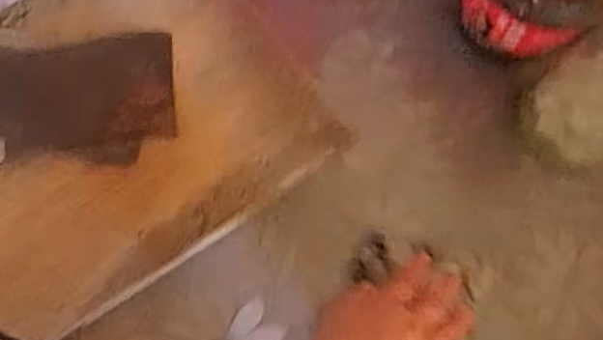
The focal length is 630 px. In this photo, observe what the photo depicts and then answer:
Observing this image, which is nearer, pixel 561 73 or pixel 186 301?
pixel 186 301

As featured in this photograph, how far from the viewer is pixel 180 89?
21.63 inches

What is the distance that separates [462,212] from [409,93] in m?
0.118

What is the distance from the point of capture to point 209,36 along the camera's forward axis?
1.859ft

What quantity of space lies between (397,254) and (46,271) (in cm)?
28.8

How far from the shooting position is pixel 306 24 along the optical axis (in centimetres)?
62.0

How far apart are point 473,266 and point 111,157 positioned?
0.319 meters

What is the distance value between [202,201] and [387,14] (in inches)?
10.42

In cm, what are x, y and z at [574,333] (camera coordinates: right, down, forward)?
(22.3, 13.5, 58.4)

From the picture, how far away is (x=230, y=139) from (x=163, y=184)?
0.069 metres

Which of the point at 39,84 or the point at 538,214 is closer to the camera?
the point at 39,84

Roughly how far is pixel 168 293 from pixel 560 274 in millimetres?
336

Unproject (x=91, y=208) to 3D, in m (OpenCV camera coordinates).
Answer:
(-0.174, 0.032, 0.505)

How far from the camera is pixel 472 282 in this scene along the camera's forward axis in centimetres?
56.8

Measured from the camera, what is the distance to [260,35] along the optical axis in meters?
0.573

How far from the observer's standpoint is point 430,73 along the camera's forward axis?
24.24 inches

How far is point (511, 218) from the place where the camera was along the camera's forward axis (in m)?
0.585

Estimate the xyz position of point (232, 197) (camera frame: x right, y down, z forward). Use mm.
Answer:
(-59, 22, 522)

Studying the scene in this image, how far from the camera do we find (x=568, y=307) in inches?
23.12

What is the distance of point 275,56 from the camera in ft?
1.862
